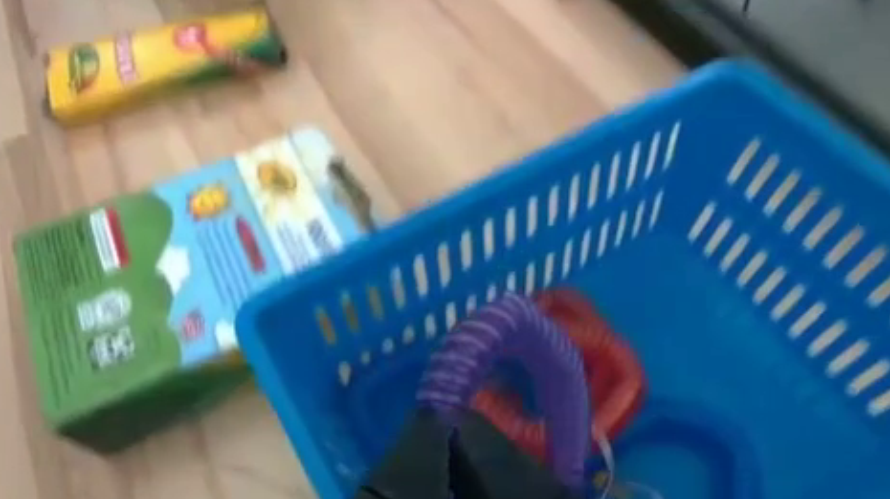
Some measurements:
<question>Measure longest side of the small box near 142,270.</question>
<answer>I'd guess 104 mm.</answer>
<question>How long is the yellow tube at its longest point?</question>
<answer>close to 99 mm</answer>
